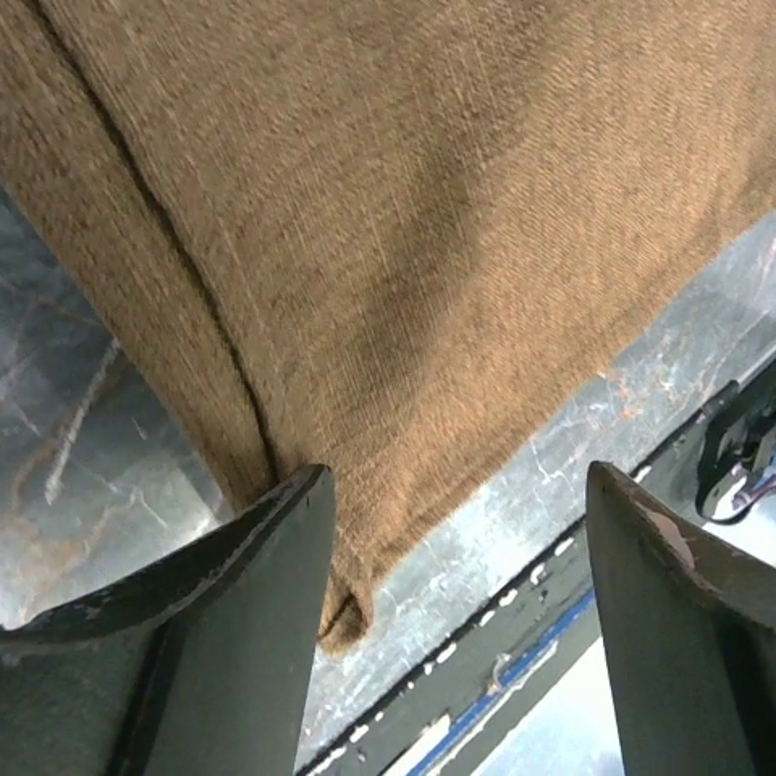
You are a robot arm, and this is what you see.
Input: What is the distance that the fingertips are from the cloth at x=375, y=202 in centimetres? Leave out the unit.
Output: 5.9
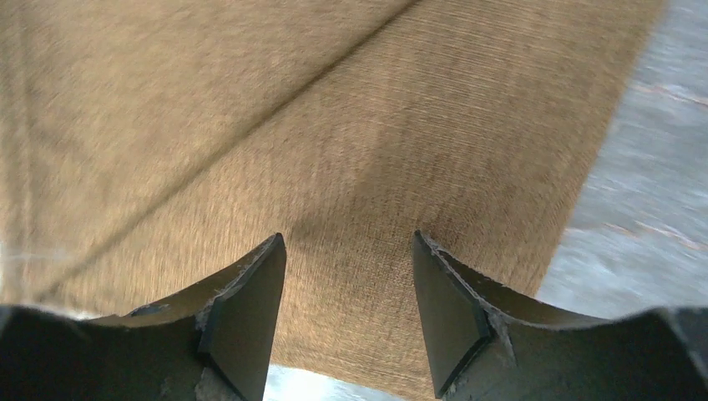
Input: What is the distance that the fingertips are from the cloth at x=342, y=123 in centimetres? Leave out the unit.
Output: 4.8
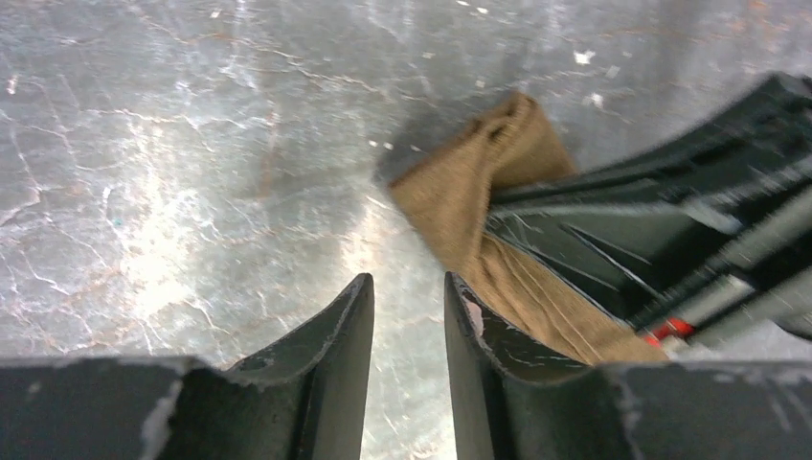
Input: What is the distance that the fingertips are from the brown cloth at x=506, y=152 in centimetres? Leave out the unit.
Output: 8.5
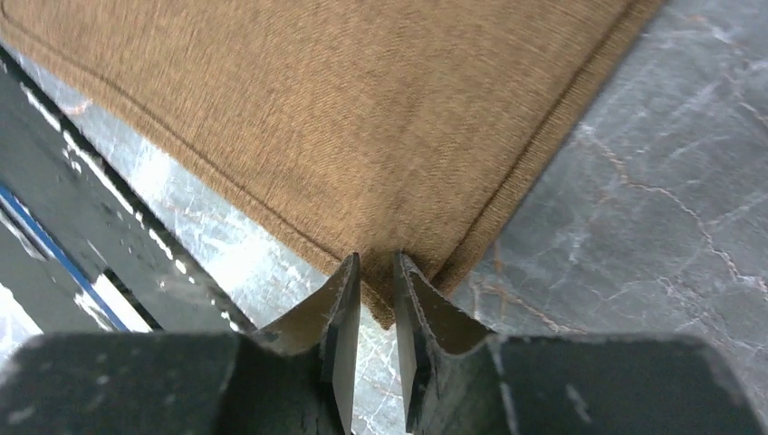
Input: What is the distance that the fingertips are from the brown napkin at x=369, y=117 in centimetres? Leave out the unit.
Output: 5.4
